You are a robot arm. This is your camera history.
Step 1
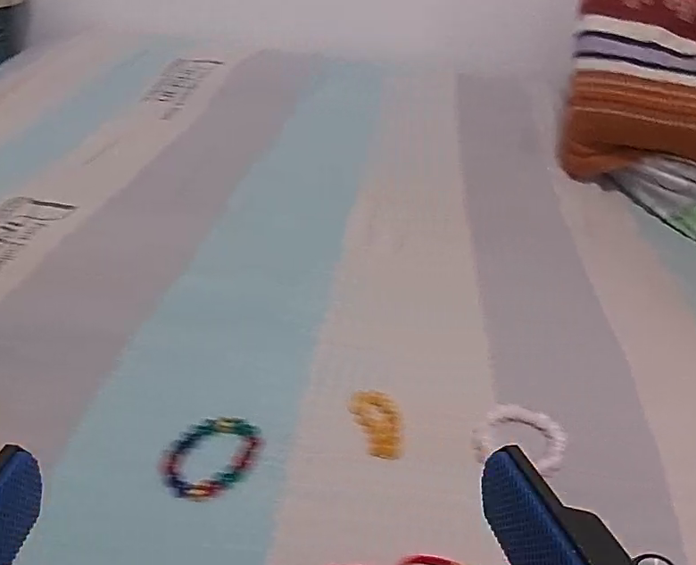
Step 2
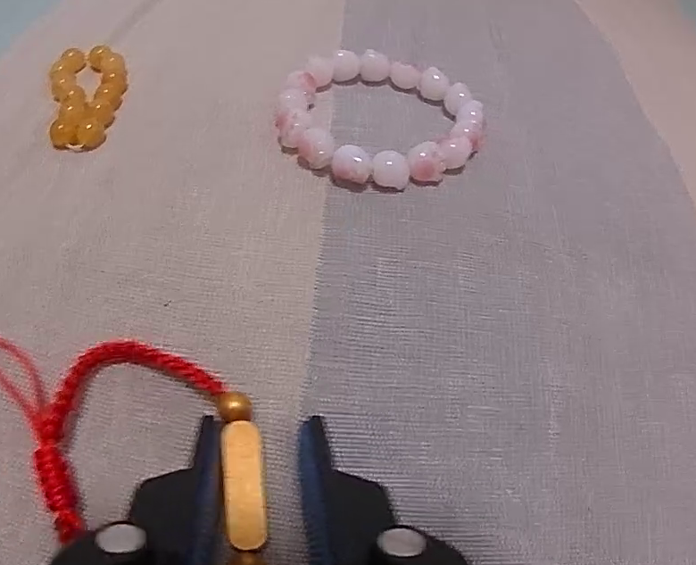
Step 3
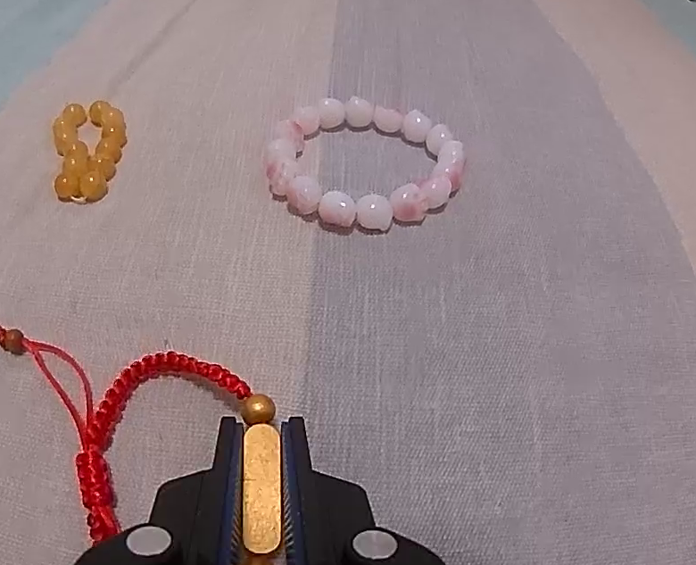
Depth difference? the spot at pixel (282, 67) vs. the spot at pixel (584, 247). 58 millimetres
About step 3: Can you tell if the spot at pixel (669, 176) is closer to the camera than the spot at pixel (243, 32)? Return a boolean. true
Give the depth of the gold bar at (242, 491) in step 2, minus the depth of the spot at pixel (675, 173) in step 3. -122 millimetres
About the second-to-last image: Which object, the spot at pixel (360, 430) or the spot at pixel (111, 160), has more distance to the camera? the spot at pixel (111, 160)
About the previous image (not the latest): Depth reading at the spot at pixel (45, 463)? 101 millimetres
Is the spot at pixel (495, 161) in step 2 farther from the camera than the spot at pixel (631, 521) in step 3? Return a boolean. true
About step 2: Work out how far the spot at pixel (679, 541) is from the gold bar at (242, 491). 116 millimetres
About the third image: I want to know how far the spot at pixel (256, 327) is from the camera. 149 millimetres
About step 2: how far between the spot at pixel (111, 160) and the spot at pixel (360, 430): 112 millimetres
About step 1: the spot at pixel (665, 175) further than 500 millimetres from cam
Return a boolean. true
